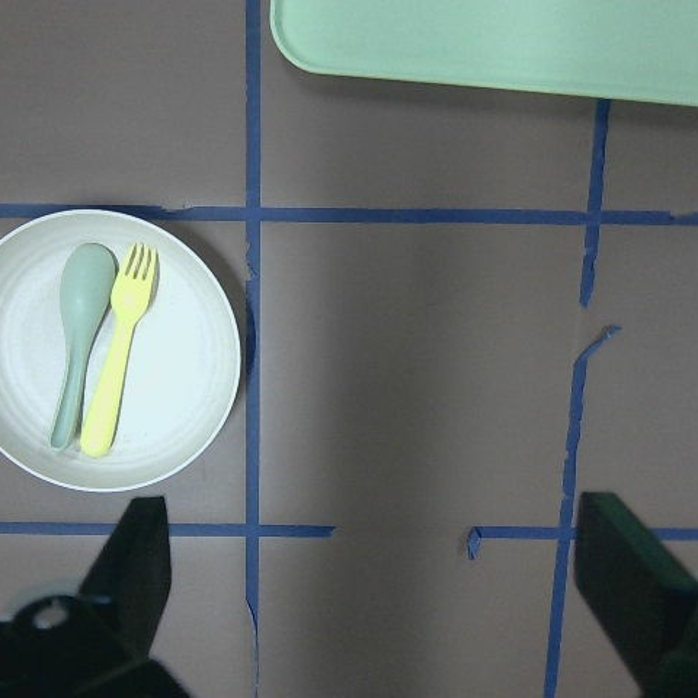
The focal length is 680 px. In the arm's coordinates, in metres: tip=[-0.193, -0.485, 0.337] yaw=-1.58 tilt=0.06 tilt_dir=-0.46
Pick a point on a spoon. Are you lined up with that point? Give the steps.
Spoon: at (87, 275)
Going straight down, the gripper lands at: (335, 330)
Error right in the picture ~ -0.170 m
Error up in the picture ~ 0.042 m
Picture right, in the arm's axes = (cos(yaw), sin(yaw)) = (cos(-1.58), sin(-1.58)) = (-0.009, -1.000)
Picture up, in the arm's axes = (-sin(yaw), cos(yaw)) = (1.000, -0.009)
Move = error right * picture right + error up * picture up = -0.170 * (-0.009, -1.000) + 0.042 * (1.000, -0.009) = (0.044, 0.170) m
Goal = tip + move = (-0.193, -0.485) + (0.044, 0.170) = (-0.149, -0.315) m
Distance to move = sqrt(0.044**2 + 0.170**2) = 0.176 m
Lined up (within 0.02 m)? 0.176 >= 0.02, so no
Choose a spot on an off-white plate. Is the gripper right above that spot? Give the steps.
Off-white plate: at (7, 342)
Going straight down, the gripper lands at: (335, 330)
Error right in the picture ~ -0.234 m
Error up in the picture ~ -0.005 m
Picture right, in the arm's axes = (cos(yaw), sin(yaw)) = (cos(-1.58), sin(-1.58)) = (-0.009, -1.000)
Picture up, in the arm's axes = (-sin(yaw), cos(yaw)) = (1.000, -0.009)
Move = error right * picture right + error up * picture up = -0.234 * (-0.009, -1.000) + (-0.005) * (1.000, -0.009) = (-0.003, 0.234) m
Goal = tip + move = (-0.193, -0.485) + (-0.003, 0.234) = (-0.196, -0.251) m
Distance to move = sqrt((-0.003)**2 + 0.234**2) = 0.234 m
Lined up (within 0.02 m)? 0.234 >= 0.02, so no
